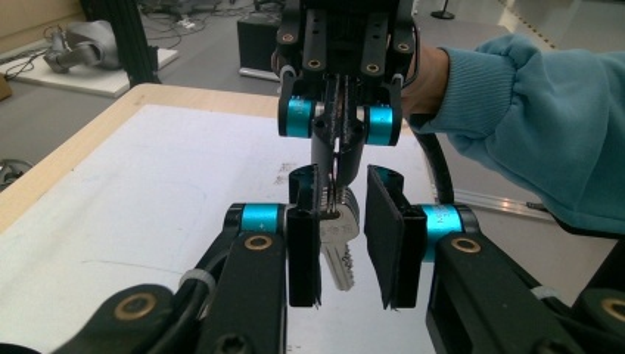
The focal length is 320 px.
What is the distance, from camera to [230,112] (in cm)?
63.1

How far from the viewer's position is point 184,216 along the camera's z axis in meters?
0.402

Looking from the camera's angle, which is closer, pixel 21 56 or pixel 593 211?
pixel 593 211

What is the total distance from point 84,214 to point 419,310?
1.329ft

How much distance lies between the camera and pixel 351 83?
6.12 inches

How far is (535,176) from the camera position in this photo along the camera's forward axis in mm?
268

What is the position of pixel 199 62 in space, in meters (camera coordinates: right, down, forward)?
(-0.860, -0.872, 2.428)

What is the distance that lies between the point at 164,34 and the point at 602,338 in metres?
3.369

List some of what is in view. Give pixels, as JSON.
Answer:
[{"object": "silver key", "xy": [338, 247]}]

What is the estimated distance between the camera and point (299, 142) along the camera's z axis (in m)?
0.543

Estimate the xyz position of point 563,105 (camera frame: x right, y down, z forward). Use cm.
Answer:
(19.2, -5.5, 24.3)

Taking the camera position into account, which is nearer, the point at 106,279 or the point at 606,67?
the point at 606,67

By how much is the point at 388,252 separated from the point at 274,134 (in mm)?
486

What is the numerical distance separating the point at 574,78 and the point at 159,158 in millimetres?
497

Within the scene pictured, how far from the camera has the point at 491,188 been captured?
1.447 meters

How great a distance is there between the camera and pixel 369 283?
13.65 inches

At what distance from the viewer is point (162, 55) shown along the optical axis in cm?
240.2
